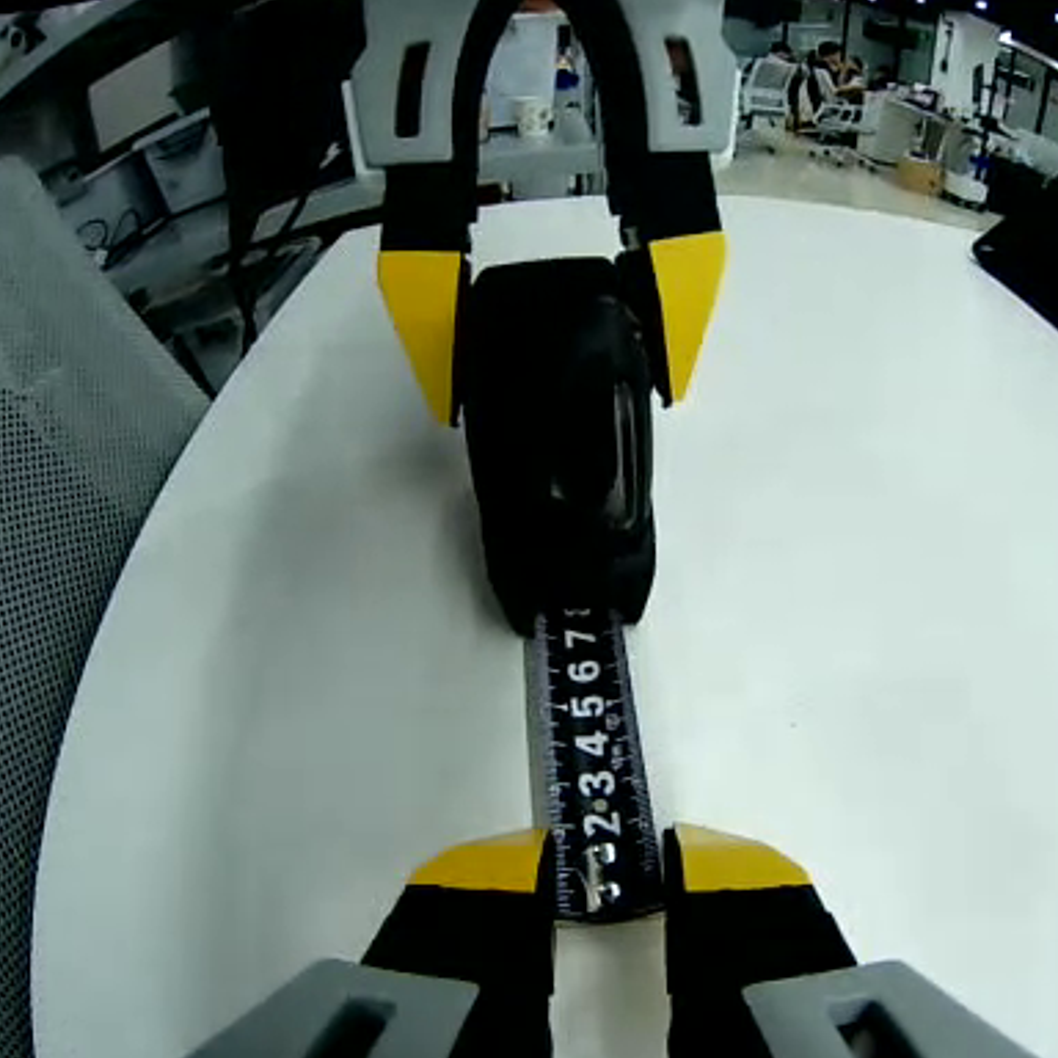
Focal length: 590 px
the rigid black tape measure @ (579, 681) how wide
=> Approx. 2.3 cm.
So how far away from us is the rigid black tape measure @ (579, 681) in this picture?
=> Approx. 14.3 cm.
